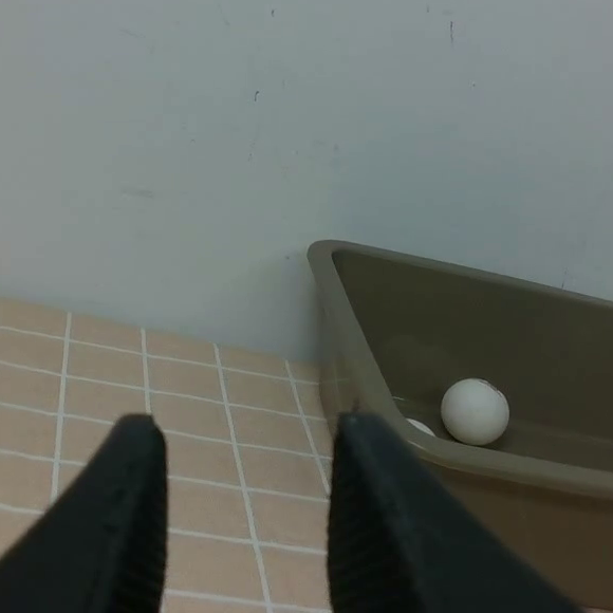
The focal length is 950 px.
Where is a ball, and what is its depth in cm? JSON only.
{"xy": [471, 400], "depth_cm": 58.3}
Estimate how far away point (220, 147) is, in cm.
58.2
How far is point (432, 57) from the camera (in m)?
0.570
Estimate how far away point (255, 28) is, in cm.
55.4
